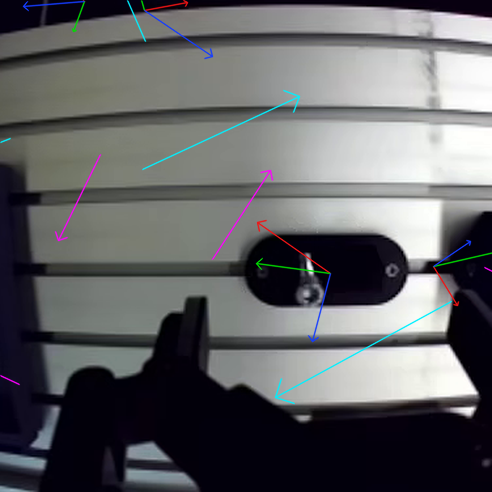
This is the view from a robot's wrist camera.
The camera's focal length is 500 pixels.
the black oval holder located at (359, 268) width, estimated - 45 mm.
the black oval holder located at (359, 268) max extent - 106 mm.
